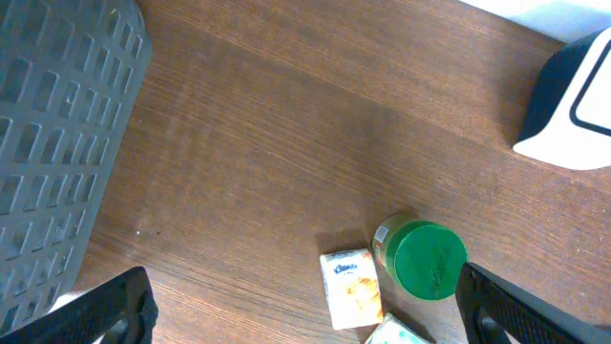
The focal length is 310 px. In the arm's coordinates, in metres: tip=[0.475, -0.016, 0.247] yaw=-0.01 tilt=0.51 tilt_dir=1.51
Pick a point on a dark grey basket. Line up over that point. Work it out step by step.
Dark grey basket: at (74, 43)
Spot straight below the gripper: (298, 215)
Gap right in the image ≈ -0.161 m
Gap up in the image ≈ 0.131 m
Image right, in the arm's axes = (cos(yaw), sin(yaw)) = (cos(-0.01), sin(-0.01)) = (1.000, -0.010)
Image up, in the arm's axes = (-sin(yaw), cos(yaw)) = (0.010, 1.000)
Move = gap right · image right + gap up · image up = -0.161 · (1.000, -0.010) + 0.131 · (0.010, 1.000) = (-0.160, 0.133) m
Goal = tip + move = (0.475, -0.016) + (-0.160, 0.133) = (0.315, 0.117) m
Distance to move = √((-0.160)² + 0.133²) = 0.208 m
Lined up before moving (within 0.02 m)? 0.208 ≥ 0.02, so no
